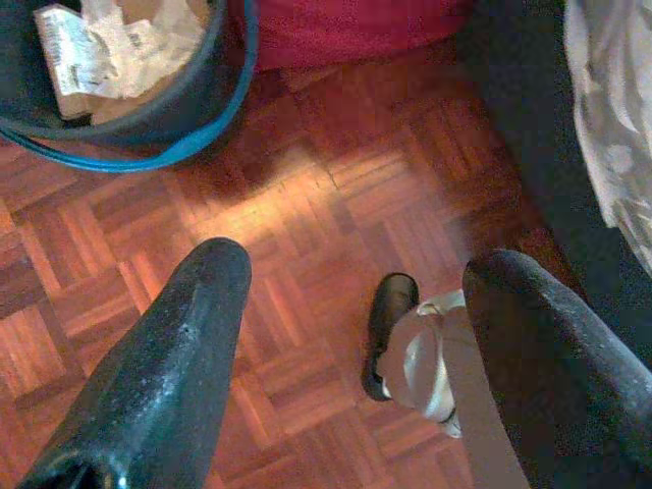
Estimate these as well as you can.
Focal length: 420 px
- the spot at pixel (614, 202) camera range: 452 mm.
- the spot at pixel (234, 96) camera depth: 466 mm.
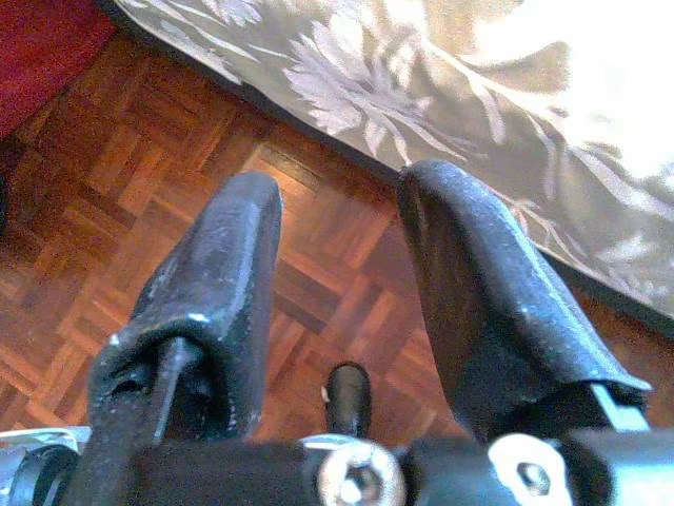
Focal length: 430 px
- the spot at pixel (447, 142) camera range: 389 mm.
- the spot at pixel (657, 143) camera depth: 277 mm.
